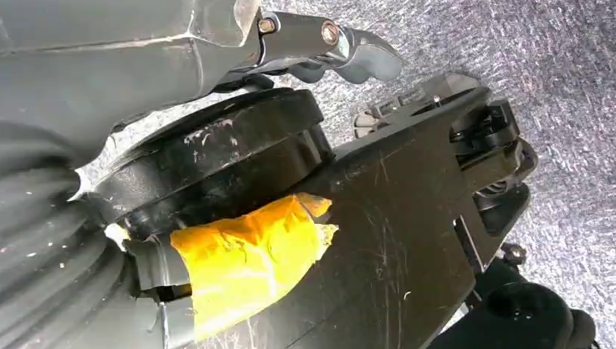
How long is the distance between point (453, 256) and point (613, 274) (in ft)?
1.648

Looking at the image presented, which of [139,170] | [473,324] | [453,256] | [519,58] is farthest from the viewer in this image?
[519,58]

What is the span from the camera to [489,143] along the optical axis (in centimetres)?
18.5

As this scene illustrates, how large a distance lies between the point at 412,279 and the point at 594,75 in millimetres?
446

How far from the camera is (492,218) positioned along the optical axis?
0.631 ft

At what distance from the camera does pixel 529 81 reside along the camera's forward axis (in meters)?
0.443

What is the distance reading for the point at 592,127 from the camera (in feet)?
1.393

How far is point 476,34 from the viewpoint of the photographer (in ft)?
1.507

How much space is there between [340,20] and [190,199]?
0.508 meters

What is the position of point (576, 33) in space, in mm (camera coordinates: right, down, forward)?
(331, -174, 404)

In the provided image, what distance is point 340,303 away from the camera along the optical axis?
0.400 feet

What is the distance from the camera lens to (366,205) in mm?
132

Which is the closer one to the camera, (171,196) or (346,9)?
(171,196)

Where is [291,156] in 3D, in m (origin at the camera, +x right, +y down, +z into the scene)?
(-0.006, -0.007, 0.129)

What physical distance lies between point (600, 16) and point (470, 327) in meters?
0.407

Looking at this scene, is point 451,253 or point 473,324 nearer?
point 451,253

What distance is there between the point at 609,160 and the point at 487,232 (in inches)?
15.58

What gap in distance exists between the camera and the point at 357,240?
12.8 cm

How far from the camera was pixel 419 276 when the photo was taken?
0.459 ft

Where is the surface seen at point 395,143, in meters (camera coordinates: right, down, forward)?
(0.039, -0.014, 0.146)

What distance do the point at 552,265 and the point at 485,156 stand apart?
0.459 metres

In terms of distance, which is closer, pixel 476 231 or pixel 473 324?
pixel 476 231

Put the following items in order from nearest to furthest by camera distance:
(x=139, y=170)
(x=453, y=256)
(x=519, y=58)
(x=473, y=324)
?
(x=139, y=170), (x=453, y=256), (x=473, y=324), (x=519, y=58)
